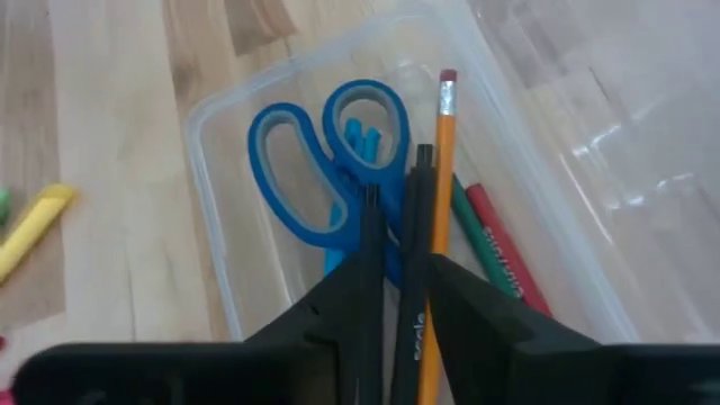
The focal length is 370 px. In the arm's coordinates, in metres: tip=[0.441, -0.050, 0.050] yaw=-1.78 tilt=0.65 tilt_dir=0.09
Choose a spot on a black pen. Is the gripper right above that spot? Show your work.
Black pen: pixel (417, 225)
Spot straight below the gripper: (409, 276)
Offset right in the picture ~ 0.004 m
Offset up in the picture ~ 0.020 m
Picture right, in the arm's axes = (cos(yaw), sin(yaw)) = (cos(-1.78), sin(-1.78)) = (-0.208, -0.978)
Picture up, in the arm's axes = (-sin(yaw), cos(yaw)) = (0.978, -0.208)
Move = offset right * picture right + offset up * picture up = 0.004 * (-0.208, -0.978) + 0.020 * (0.978, -0.208) = (0.019, -0.008) m
Goal = tip + move = (0.441, -0.050) + (0.019, -0.008) = (0.460, -0.058) m
Length of the move = sqrt(0.019**2 + (-0.008)**2) = 0.021 m
Lined up (within 0.02 m)? 0.021 >= 0.02, so no
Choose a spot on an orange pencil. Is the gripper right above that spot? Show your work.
Orange pencil: pixel (442, 179)
Spot straight below the gripper: (409, 276)
Offset right in the picture ~ 0.015 m
Offset up in the picture ~ 0.039 m
Picture right, in the arm's axes = (cos(yaw), sin(yaw)) = (cos(-1.78), sin(-1.78)) = (-0.208, -0.978)
Picture up, in the arm's axes = (-sin(yaw), cos(yaw)) = (0.978, -0.208)
Move = offset right * picture right + offset up * picture up = 0.015 * (-0.208, -0.978) + 0.039 * (0.978, -0.208) = (0.035, -0.023) m
Goal = tip + move = (0.441, -0.050) + (0.035, -0.023) = (0.476, -0.073) m
Length of the move = sqrt(0.035**2 + (-0.023)**2) = 0.042 m
Lined up (within 0.02 m)? 0.042 >= 0.02, so no
